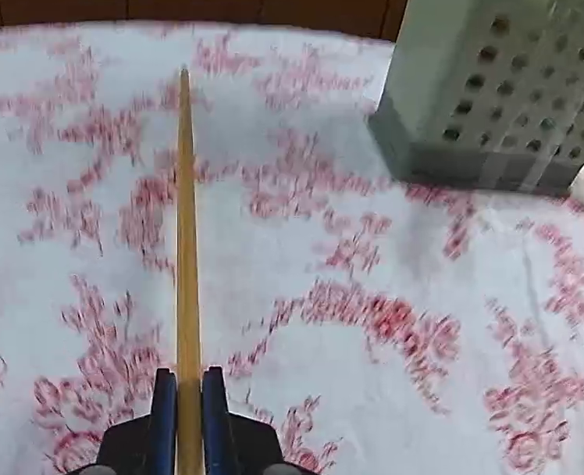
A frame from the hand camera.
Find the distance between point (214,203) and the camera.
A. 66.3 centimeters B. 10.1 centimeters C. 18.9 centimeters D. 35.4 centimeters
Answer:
C
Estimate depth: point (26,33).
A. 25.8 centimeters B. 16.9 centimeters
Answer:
A
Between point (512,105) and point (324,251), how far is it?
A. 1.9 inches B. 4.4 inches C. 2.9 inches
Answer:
B
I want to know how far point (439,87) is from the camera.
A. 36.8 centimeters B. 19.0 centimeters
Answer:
B
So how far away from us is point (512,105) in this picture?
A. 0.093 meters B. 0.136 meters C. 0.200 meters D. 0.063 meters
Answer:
C
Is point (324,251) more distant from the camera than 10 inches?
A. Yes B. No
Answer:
B
